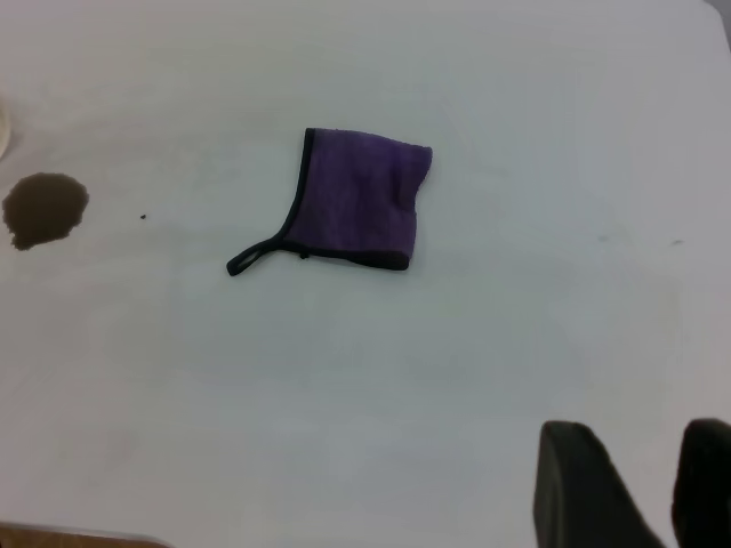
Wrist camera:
- In terms of distance from the camera, does the spot at pixel (376, 67) exceed the rag located at (356, 201)?
- Yes.
- i need the depth for the stain located at (42, 208)
- 58.7 centimeters.
- How far from the rag located at (356, 201) is the stain located at (42, 208)?
- 26.3 centimeters.
- The spot at pixel (54, 25): how much farther than the spot at pixel (209, 336)?
- 17.0 centimeters.
- Out of the spot at pixel (676, 113) and the spot at pixel (286, 521), which one is the farther away?
- The spot at pixel (676, 113).
